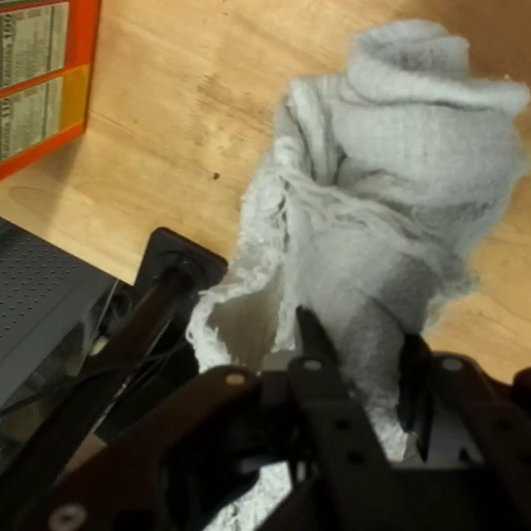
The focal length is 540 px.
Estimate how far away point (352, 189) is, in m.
0.156
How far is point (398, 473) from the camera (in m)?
0.093
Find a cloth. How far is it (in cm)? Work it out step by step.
Pixel: (420, 147)
Edge pixels: (257, 172), (464, 264)
Span in the image = √((464 − 257)² + (264 − 172)²) = 227 px
Physical span ≈ 6.6 cm
Distance = focal length × physical span / span in the image = 540 × 6.6 / 227 = 15.7 cm
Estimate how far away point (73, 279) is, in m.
1.147
